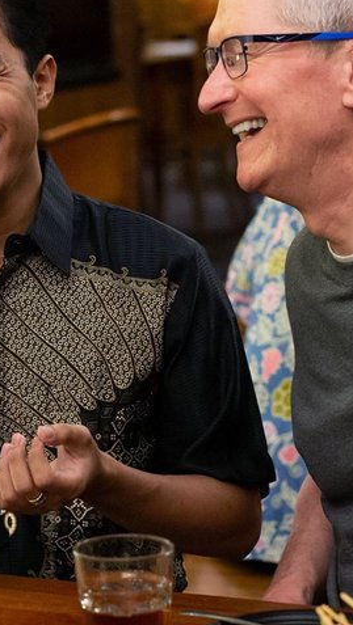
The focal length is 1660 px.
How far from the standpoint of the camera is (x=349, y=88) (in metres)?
1.98

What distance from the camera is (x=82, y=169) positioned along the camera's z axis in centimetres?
395

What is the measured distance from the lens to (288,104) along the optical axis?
1980 millimetres

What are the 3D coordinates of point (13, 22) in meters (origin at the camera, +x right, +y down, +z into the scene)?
(-0.22, -0.38, 2.19)

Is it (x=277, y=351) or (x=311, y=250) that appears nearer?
(x=311, y=250)

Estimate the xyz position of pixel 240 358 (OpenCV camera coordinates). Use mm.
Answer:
(86, 62, 2230)

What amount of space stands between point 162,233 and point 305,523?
43cm

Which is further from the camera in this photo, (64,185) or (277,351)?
(277,351)

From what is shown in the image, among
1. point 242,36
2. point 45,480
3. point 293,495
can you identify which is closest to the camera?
point 45,480

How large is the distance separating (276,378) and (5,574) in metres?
1.04

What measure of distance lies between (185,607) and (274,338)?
1.34 m

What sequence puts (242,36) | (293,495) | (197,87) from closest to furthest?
(242,36) < (293,495) < (197,87)

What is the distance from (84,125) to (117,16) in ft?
9.34

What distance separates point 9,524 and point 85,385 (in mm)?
204

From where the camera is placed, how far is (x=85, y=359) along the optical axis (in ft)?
7.09

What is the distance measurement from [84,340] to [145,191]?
7.98 meters

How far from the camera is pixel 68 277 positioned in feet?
7.20

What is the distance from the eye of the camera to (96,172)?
157 inches

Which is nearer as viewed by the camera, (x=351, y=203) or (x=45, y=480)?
(x=45, y=480)

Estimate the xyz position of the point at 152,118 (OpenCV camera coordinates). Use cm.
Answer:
(-14, -112, 952)

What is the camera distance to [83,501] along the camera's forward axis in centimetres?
208

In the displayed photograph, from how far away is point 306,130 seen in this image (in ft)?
6.50

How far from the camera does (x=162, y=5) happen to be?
493 inches
